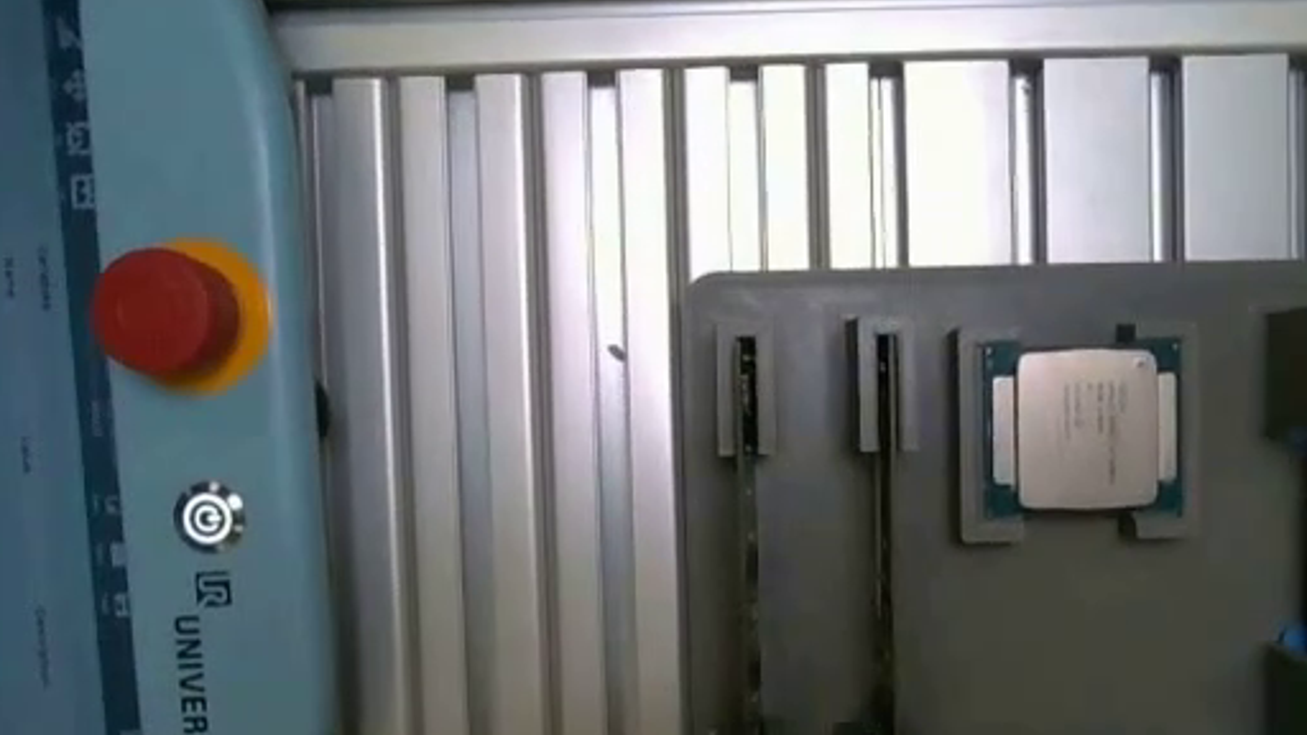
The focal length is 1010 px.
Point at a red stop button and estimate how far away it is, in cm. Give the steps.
Position in the image: (164, 310)
Opposite edges: (164, 248), (164, 376)
Size in the image = 376 - 248 = 128 px
True size ~ 2.8 cm
Distance = focal length * true size / size in the image = 1010 * 2.8 / 128 = 22.1 cm
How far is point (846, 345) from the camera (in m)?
0.273
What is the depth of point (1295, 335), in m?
0.261
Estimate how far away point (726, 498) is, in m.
0.280
